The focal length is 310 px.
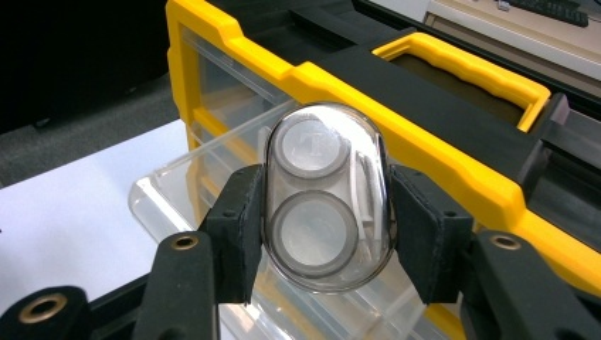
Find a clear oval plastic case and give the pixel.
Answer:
(326, 199)

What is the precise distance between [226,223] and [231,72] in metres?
0.171

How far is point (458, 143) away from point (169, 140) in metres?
0.518

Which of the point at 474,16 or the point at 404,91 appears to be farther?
the point at 474,16

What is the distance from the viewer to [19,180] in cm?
117.3

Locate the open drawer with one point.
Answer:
[184,203]

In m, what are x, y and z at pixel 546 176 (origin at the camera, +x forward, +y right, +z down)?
(0.152, 0.122, 0.003)

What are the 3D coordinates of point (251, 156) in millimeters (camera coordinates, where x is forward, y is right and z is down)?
(178, -28, -8)

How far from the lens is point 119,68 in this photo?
57.25 inches

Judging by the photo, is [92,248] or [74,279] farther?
[92,248]

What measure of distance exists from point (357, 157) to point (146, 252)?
1.337 ft

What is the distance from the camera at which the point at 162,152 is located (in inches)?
21.17

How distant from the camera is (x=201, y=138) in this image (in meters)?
0.313

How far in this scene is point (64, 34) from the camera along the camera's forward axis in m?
1.189

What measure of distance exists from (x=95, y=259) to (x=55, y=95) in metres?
1.269

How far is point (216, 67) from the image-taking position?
0.789 feet

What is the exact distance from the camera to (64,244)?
1.307ft

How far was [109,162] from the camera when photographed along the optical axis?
50.3 centimetres

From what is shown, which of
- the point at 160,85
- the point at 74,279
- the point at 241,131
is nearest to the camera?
the point at 241,131
